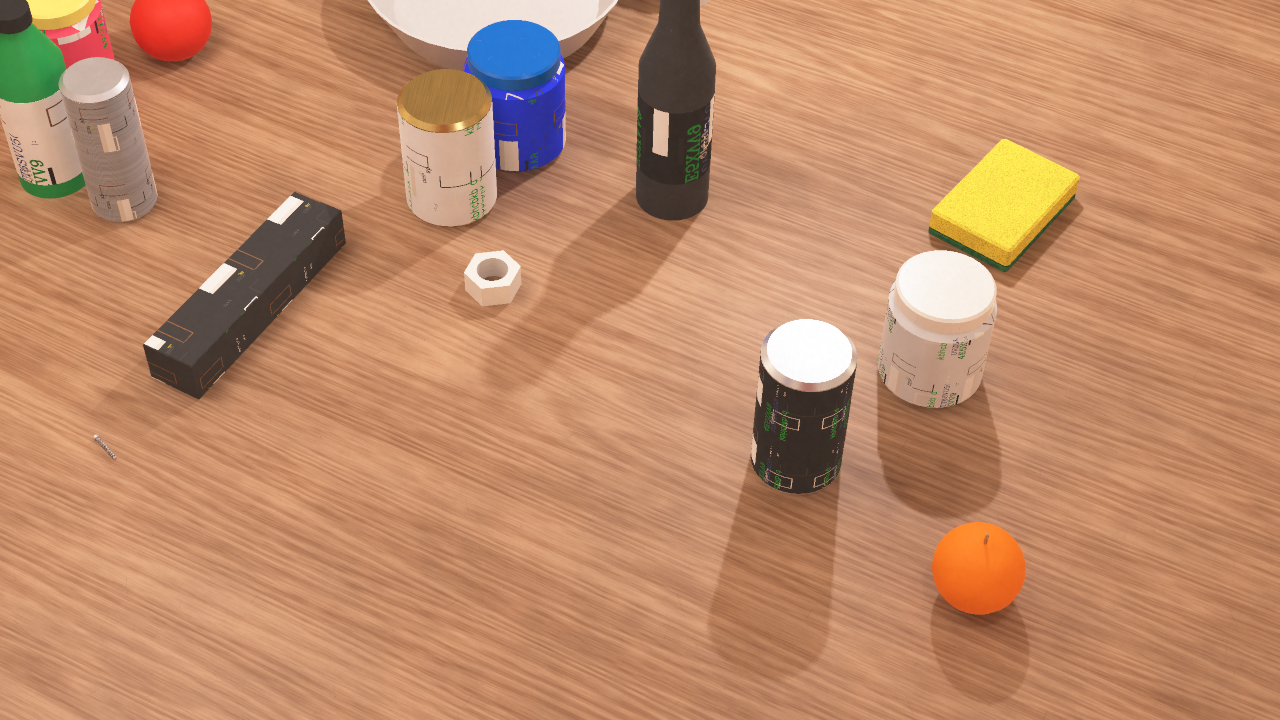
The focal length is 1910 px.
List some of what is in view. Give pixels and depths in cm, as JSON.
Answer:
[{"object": "jar", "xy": [522, 91], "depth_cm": 152.7}]

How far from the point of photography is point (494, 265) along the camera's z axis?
59.18 inches

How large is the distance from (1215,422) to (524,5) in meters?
0.717

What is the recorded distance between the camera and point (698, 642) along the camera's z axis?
50.76 inches

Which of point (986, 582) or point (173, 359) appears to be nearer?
point (986, 582)

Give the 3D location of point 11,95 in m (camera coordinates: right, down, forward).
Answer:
(-0.487, -0.205, 1.480)

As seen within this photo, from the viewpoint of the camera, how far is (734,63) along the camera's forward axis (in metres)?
1.690

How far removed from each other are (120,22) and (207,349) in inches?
17.72

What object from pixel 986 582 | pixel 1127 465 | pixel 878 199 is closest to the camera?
pixel 986 582

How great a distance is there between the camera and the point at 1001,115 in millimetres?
1650

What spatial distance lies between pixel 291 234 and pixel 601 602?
40.0 centimetres

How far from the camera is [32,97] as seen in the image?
1.483 m

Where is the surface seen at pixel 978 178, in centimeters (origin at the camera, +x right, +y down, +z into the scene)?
(27.6, -14.8, 155.9)

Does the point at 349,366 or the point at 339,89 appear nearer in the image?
the point at 349,366

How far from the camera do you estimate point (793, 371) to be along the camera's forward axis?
4.230 feet

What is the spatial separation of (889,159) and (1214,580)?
467mm

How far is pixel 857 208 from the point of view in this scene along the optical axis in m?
1.570

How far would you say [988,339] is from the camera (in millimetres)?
1393
